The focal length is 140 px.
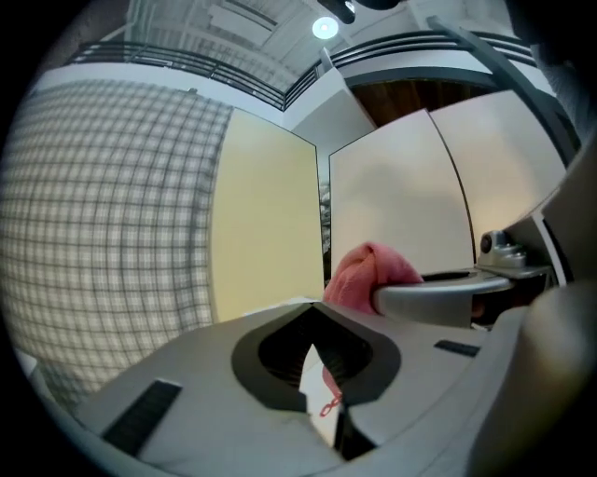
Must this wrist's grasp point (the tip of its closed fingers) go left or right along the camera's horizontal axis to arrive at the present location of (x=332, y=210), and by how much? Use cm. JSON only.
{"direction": "right", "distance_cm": 21.1}

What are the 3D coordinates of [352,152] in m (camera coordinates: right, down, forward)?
(0.380, -0.662, 0.966)

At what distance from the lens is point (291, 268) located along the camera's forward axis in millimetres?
794

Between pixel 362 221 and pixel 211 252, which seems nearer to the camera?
pixel 211 252

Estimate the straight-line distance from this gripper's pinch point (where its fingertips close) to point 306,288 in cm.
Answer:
78.3

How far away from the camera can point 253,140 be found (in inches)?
27.93

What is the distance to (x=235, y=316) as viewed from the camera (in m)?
0.559

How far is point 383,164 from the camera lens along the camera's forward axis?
77.9 centimetres

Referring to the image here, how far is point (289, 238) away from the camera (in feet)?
2.653

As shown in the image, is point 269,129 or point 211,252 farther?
point 269,129

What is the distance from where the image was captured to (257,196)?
2.317 feet

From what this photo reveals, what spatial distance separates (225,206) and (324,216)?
67.3 centimetres

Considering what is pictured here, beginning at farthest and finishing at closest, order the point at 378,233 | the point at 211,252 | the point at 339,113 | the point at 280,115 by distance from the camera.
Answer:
the point at 280,115
the point at 339,113
the point at 378,233
the point at 211,252

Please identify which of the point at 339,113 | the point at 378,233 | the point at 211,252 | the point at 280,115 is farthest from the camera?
the point at 280,115

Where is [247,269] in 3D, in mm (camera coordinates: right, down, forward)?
(-262, 155, 631)

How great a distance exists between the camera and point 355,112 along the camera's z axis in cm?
115.2

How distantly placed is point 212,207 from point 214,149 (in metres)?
0.306

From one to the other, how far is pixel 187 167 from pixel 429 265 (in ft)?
3.976

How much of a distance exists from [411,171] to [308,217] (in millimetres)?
700

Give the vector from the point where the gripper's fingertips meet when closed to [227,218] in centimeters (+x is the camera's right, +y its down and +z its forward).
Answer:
(-35.5, -13.9, 48.4)

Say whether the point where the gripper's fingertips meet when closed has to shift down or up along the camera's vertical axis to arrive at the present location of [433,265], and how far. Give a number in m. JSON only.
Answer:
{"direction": "down", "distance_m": 0.085}

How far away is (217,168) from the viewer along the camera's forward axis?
1.891 ft

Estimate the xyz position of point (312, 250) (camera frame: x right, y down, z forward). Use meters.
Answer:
(0.058, 0.085, 0.910)

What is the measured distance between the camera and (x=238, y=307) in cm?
57.6

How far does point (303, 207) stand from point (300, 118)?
4.305 ft

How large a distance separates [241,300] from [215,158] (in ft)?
2.271
